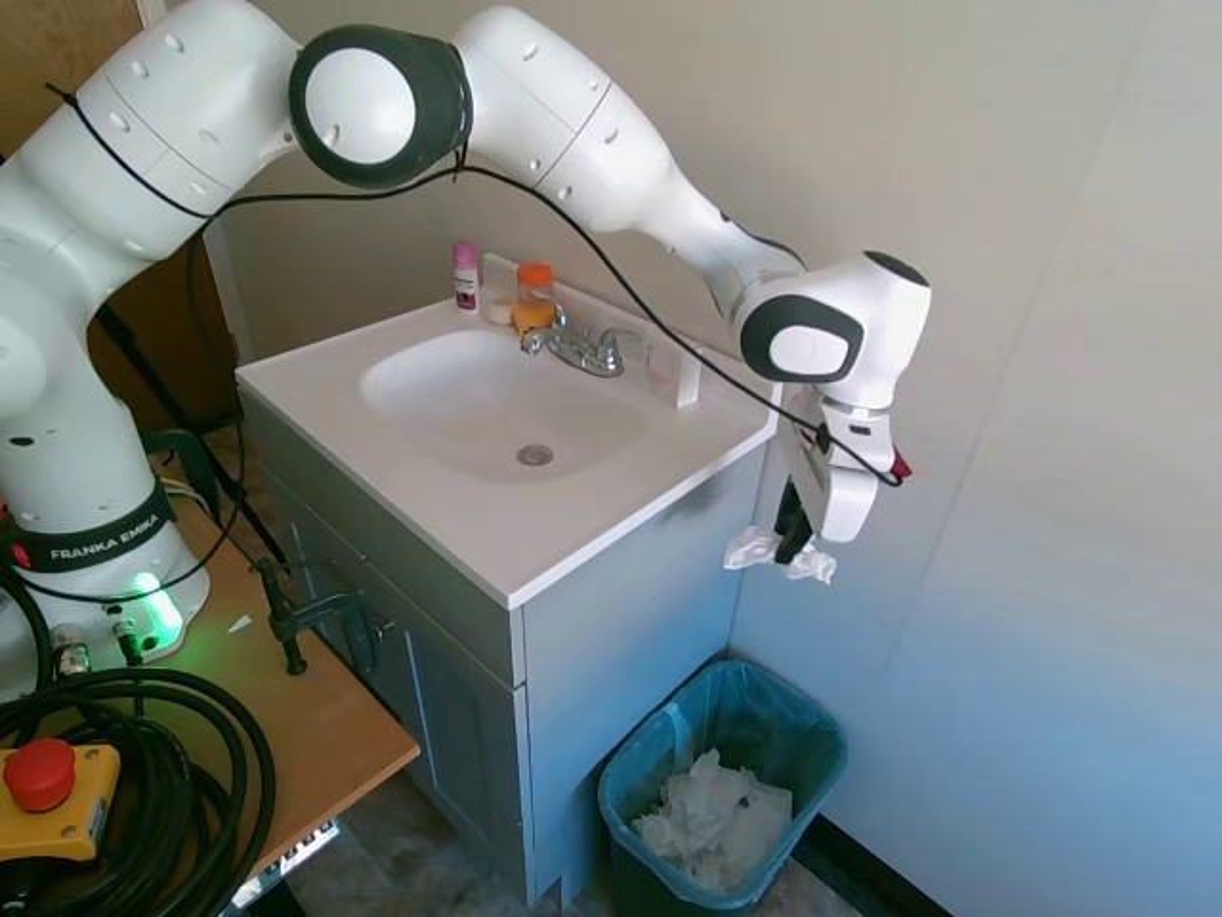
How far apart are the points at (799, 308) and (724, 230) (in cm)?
13.3
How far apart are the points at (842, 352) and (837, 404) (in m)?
0.066
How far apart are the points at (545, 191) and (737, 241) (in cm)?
23.4
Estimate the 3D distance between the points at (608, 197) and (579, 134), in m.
0.049
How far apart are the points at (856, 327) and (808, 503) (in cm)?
18.8
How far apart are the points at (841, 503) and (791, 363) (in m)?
0.142
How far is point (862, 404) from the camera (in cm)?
70.1
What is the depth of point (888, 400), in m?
0.711
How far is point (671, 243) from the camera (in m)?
0.713
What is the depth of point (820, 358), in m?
0.657
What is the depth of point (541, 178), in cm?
57.8
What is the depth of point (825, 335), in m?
0.645
